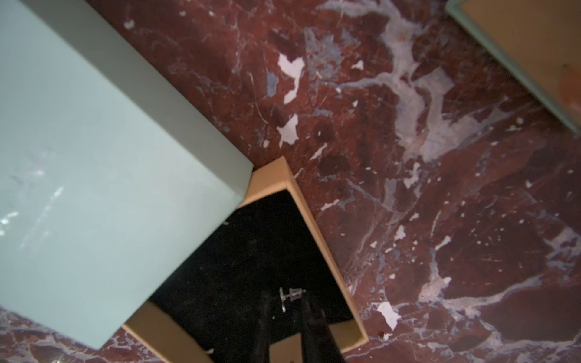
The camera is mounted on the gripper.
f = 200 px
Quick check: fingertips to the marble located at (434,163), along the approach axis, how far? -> 33 mm
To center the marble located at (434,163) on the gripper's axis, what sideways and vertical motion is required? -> Right by 74 mm, up by 51 mm
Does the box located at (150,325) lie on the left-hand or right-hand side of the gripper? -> Left
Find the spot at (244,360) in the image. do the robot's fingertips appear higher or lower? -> Higher
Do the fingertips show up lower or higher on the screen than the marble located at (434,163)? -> Lower
